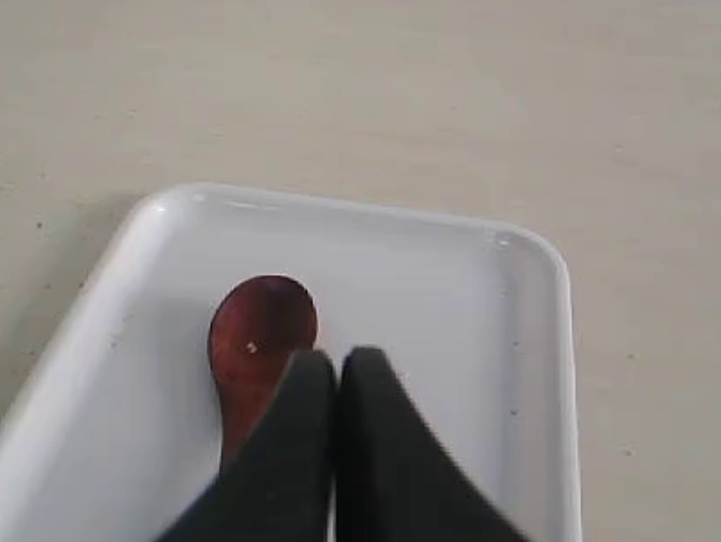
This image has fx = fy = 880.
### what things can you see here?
a spoon, a tray and gripper fingers

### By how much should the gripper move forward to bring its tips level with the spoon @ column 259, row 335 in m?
0.197

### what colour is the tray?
white

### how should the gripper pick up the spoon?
pinch it across the handle

